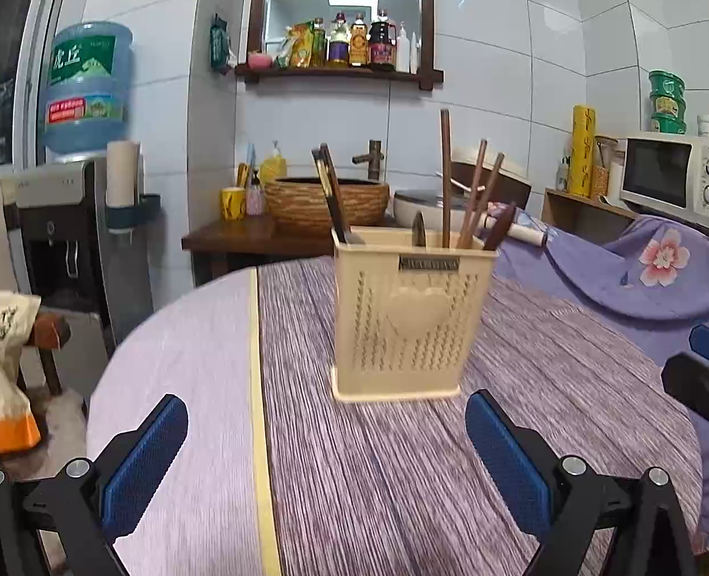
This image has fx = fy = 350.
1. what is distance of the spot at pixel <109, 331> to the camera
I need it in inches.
30.8
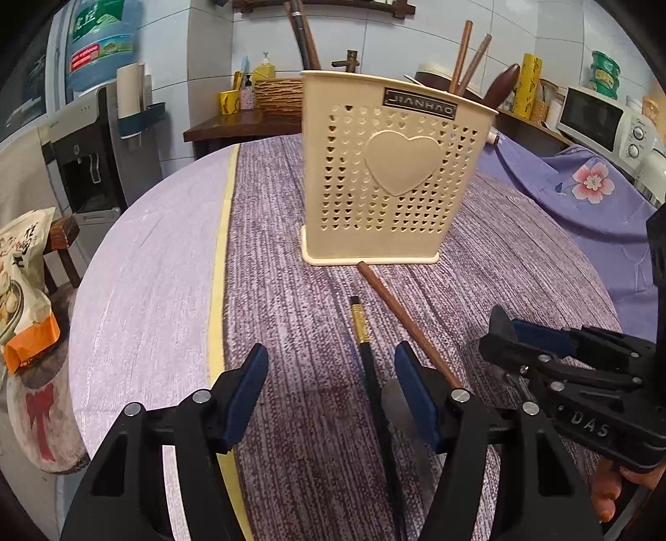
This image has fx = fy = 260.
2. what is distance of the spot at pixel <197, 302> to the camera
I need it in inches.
7.0
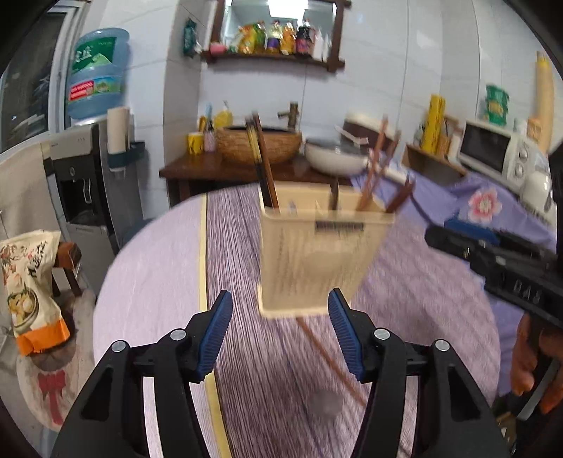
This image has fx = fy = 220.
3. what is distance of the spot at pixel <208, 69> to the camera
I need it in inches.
34.7
